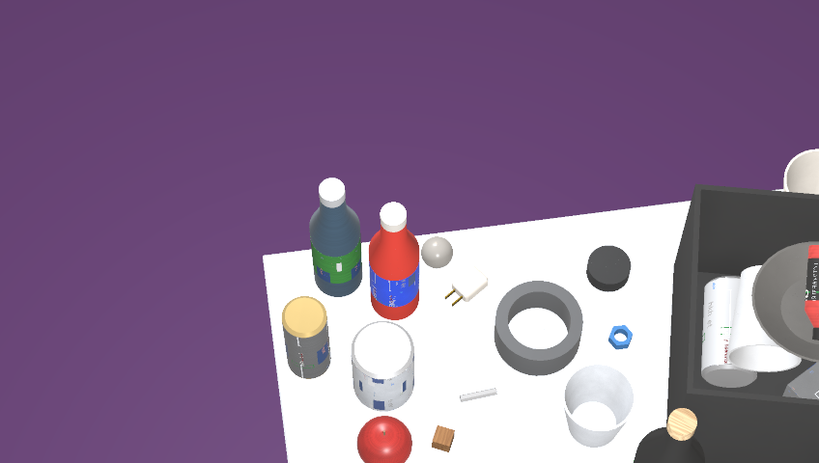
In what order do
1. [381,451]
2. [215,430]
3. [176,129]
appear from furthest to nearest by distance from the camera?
[176,129]
[215,430]
[381,451]

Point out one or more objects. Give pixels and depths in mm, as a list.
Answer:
- bottle (394,265): 2391 mm

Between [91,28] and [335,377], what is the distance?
1434mm

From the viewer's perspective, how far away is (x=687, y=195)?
3.568m

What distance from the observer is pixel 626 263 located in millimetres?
2531

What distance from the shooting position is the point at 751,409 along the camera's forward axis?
226.6cm

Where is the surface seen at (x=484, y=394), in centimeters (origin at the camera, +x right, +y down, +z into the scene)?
(9.0, 19.6, 247.1)

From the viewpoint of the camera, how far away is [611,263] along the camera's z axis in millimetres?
2531

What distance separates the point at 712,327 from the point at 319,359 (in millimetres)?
471

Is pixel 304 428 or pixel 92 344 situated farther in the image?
pixel 92 344

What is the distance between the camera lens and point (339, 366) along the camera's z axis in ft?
8.189

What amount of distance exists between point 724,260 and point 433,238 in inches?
14.11

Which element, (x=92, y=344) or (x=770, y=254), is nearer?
(x=770, y=254)

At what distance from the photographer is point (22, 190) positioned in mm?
3575

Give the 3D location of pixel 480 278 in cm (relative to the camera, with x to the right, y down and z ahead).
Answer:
(8.7, 5.8, 252.6)

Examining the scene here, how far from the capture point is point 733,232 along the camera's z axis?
2444 mm

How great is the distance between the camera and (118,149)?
142.13 inches

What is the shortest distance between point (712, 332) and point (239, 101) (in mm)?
1418
